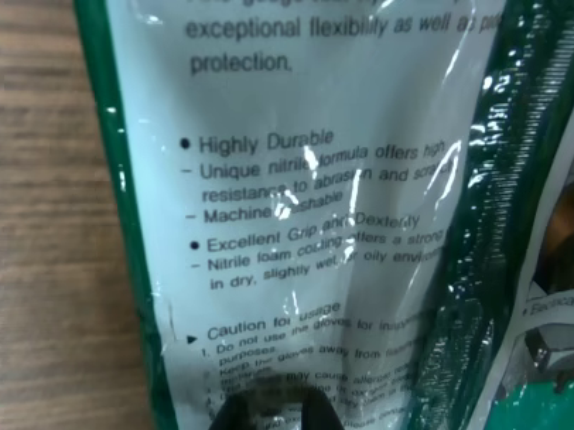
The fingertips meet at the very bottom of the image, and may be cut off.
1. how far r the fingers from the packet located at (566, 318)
approximately 6.6 cm
